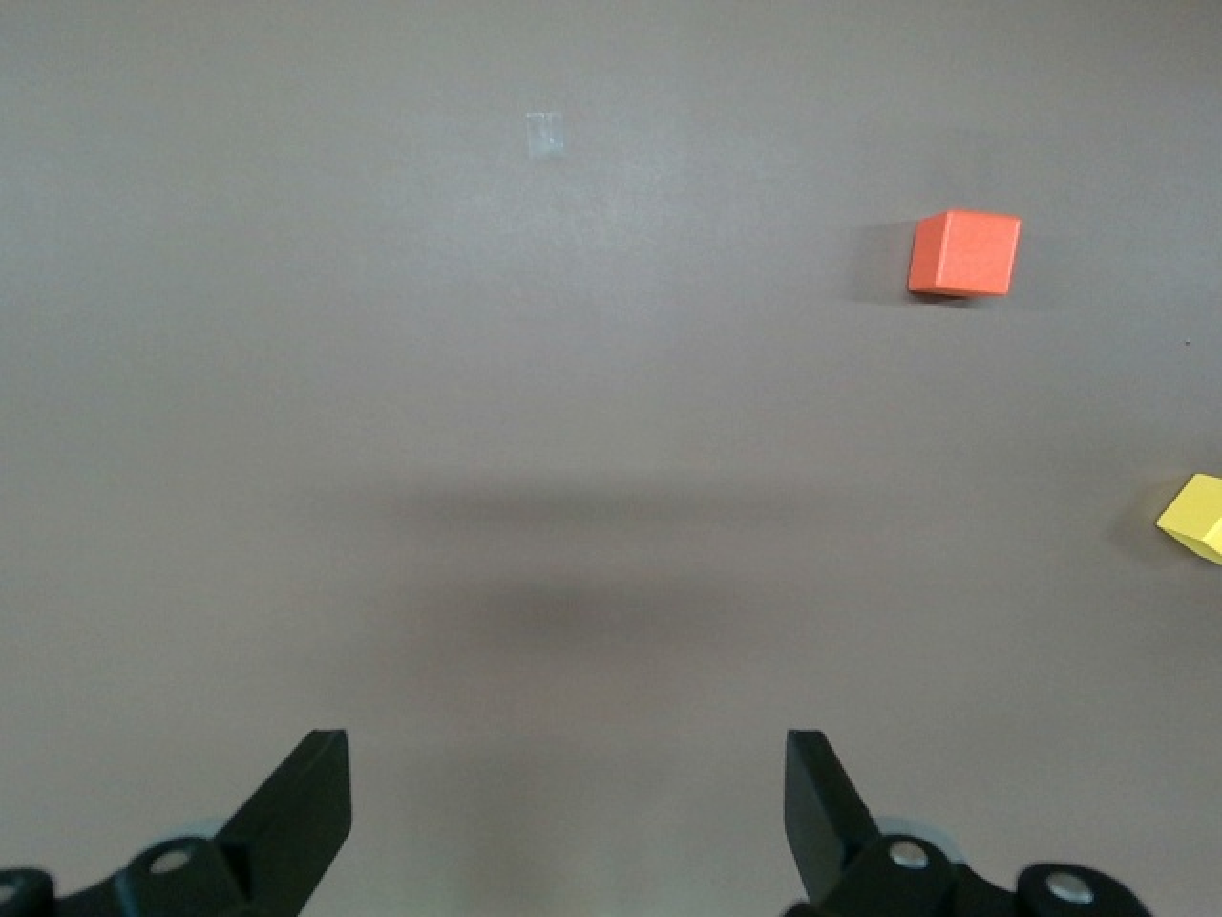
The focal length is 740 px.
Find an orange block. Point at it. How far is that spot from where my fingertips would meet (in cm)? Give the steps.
Where the fingertips would meet: at (570, 746), depth ≈ 16.4 cm
Orange block: at (965, 249), depth ≈ 47.6 cm
Ahead = object depth − fingertip depth = 47.6 − 16.4 = 31.2 cm
Right of the fingertips ≈ 23.6 cm
Down from the fingertips ≈ -20.3 cm
Distance = √(ahead² + right² + down²) = √(31.2² + 23.6² + (-20.3)²) = 44.1 cm
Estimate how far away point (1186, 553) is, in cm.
56.3
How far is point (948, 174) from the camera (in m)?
0.507
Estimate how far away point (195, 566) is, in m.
0.549
